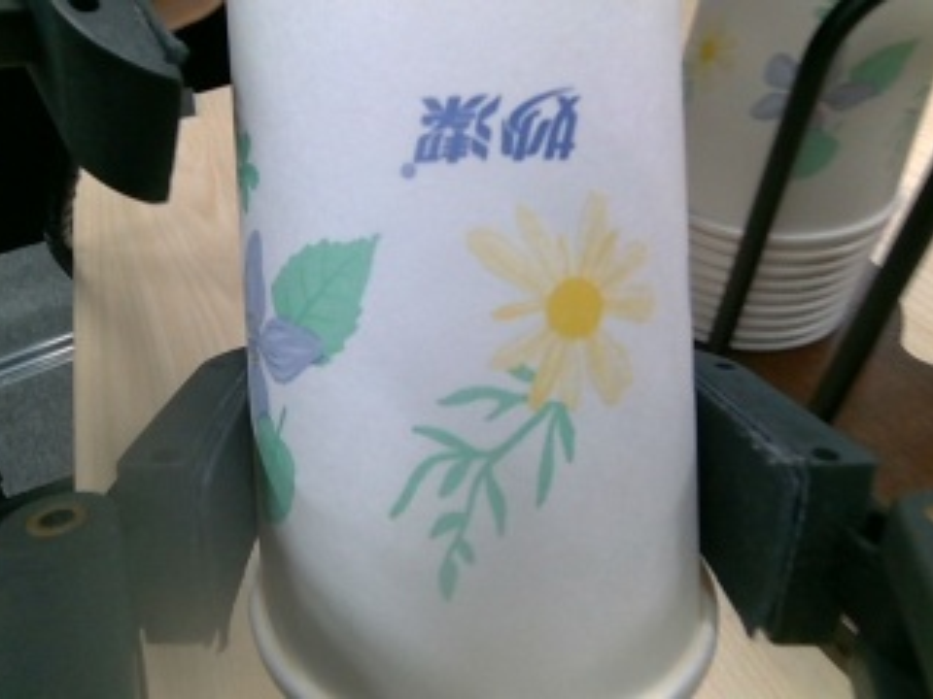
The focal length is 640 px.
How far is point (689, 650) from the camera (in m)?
0.07
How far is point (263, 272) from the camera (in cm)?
6.2
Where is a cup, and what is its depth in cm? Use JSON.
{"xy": [479, 336], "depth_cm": 5.4}
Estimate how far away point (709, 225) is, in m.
0.18
